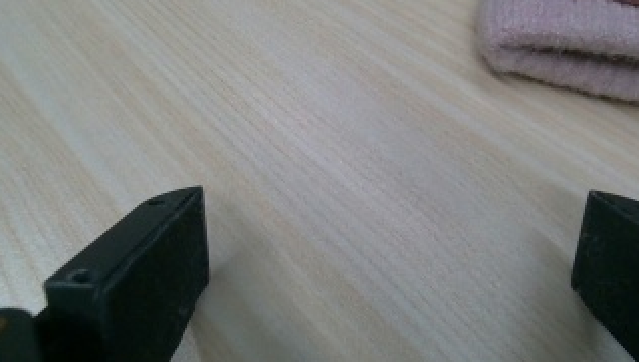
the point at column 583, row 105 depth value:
12.1 centimetres
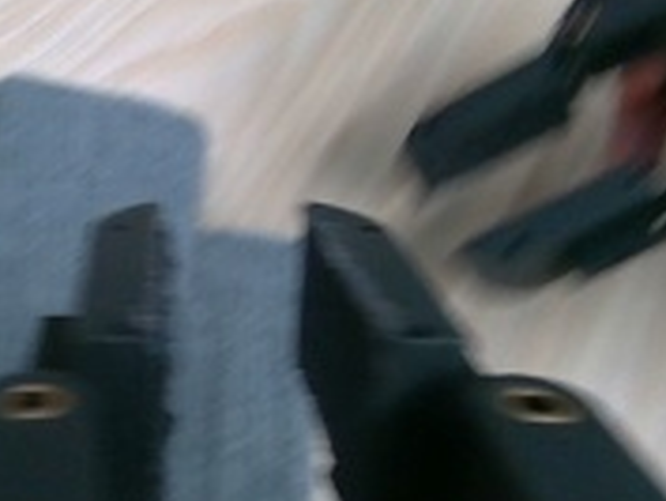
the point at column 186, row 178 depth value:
20.1 centimetres
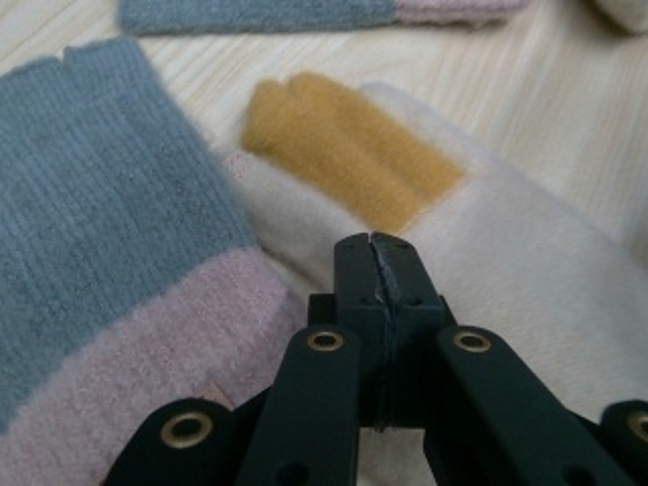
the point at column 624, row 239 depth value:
14.0 centimetres
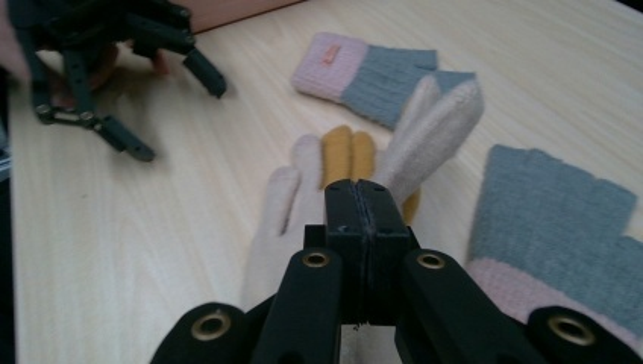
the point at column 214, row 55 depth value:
31.7 centimetres
